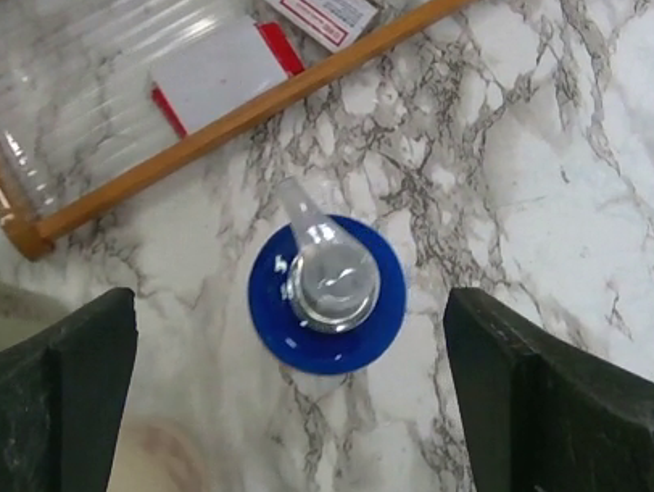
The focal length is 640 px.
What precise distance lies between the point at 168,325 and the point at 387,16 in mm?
224

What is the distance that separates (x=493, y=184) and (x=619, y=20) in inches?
5.51

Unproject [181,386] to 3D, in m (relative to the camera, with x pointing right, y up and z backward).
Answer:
(-0.078, -0.074, -0.340)

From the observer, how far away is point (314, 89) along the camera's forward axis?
1.175 ft

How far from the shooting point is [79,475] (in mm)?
112

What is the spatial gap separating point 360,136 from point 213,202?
93mm

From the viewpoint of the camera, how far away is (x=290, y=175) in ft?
1.20

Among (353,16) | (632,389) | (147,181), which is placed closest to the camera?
(632,389)

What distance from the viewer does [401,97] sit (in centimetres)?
37.6

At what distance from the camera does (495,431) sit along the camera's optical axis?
0.375 ft

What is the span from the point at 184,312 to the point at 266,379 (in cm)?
5.8

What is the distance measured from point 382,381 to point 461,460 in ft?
0.19

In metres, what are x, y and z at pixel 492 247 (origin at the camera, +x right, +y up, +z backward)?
(0.094, -0.001, -0.362)

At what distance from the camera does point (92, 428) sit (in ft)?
0.39

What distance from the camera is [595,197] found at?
37.1cm

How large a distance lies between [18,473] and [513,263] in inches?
12.24

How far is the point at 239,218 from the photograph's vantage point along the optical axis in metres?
0.36

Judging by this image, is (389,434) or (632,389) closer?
(632,389)

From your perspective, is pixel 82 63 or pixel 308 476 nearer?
pixel 308 476

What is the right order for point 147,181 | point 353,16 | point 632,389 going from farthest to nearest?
1. point 353,16
2. point 147,181
3. point 632,389

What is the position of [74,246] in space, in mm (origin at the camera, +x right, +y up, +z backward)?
(-140, 0, -350)

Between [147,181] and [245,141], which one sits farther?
[245,141]

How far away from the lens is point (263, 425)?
1.109 feet
